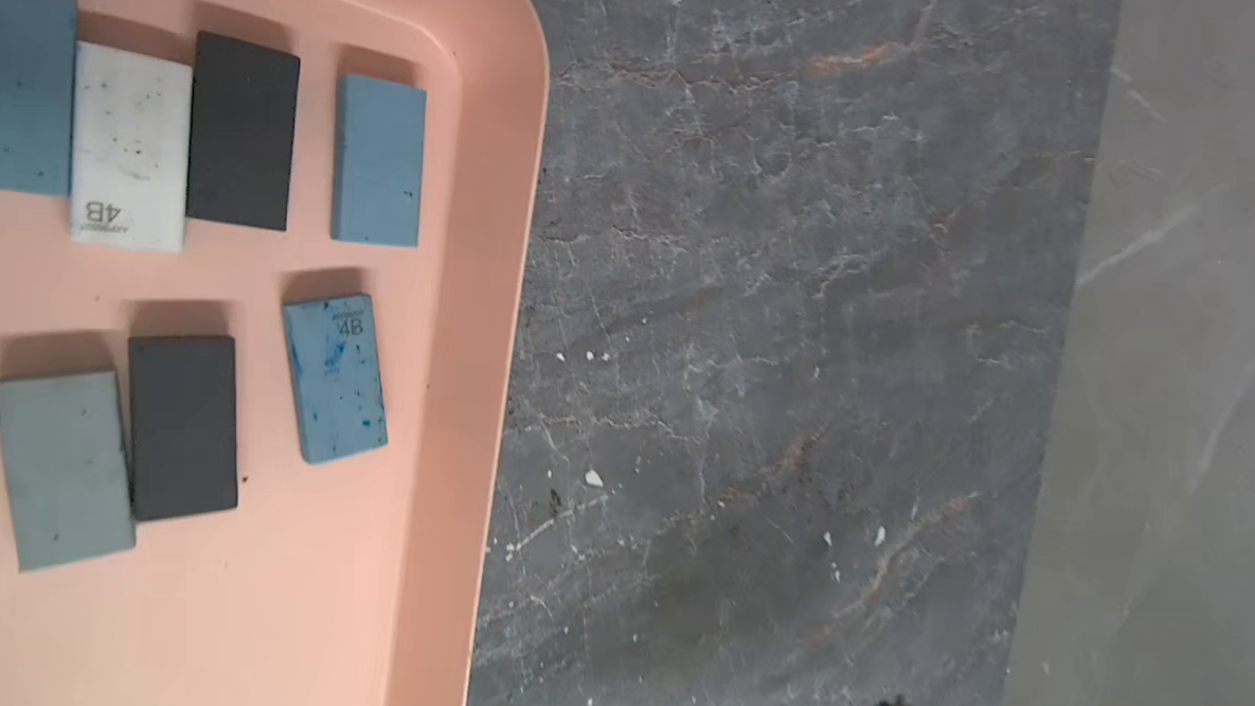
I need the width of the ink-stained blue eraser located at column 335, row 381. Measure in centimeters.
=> Approximately 2.4 cm.
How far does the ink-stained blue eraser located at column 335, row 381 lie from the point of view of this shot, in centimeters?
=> It's 20.4 cm away.
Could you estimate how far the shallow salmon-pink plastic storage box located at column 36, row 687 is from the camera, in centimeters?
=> 18.5 cm, roughly.
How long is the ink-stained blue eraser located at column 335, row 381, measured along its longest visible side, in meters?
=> Looks like 0.043 m.
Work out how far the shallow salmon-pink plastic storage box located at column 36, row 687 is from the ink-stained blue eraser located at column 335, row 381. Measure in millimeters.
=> About 105 mm, straight-line.
